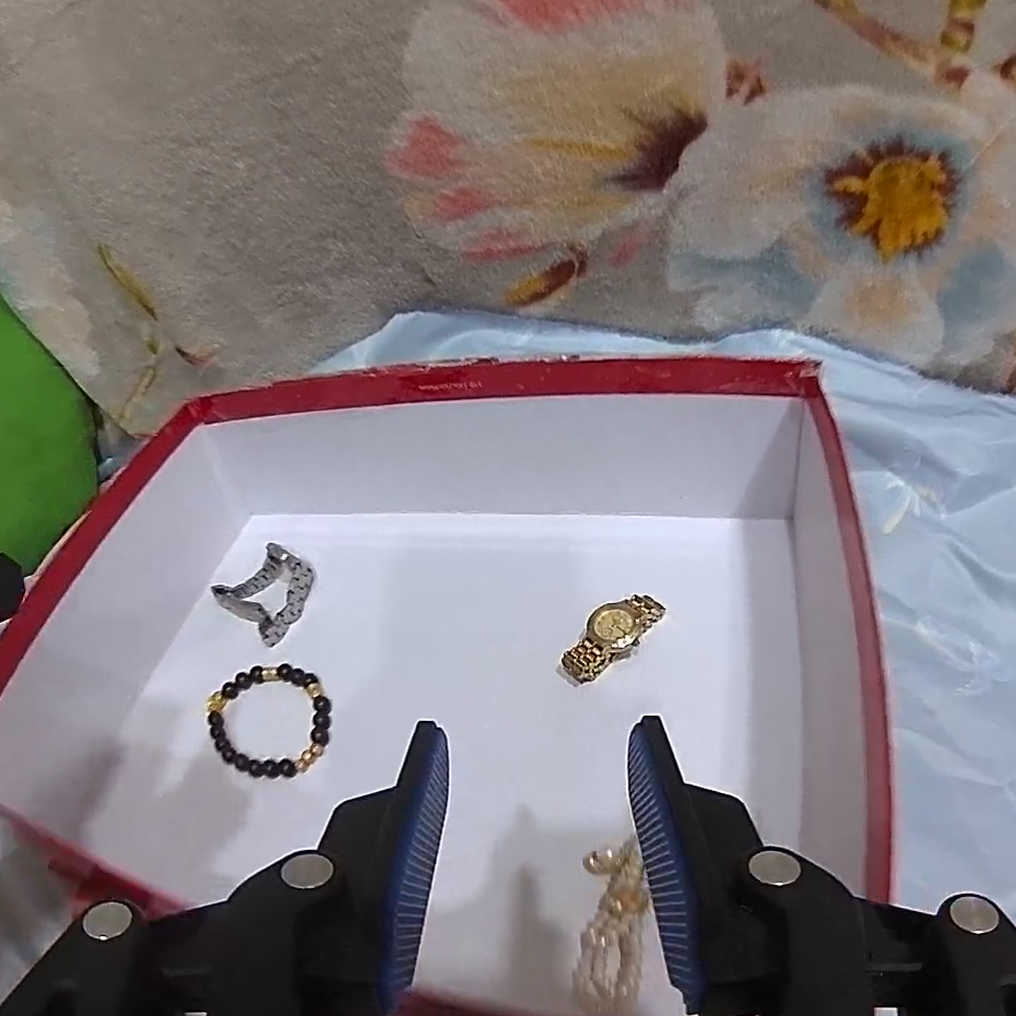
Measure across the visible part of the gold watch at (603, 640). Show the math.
Actual size ≈ 4.8 cm
Endpoints: (571, 678), (643, 595)
Apparent size = √((643 − 571)² + (678 − 595)²) = 110 px
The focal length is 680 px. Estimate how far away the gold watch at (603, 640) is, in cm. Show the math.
Depth = focal length × actual size / apparent size = 680 × 4.8 / 110 = 29.7 cm
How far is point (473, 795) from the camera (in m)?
0.248
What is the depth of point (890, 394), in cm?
31.1
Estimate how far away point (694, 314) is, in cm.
36.0
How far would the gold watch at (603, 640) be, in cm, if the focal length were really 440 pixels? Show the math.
Depth = focal length × actual size / apparent size = 440 × 4.8 / 110 = 19.2 cm
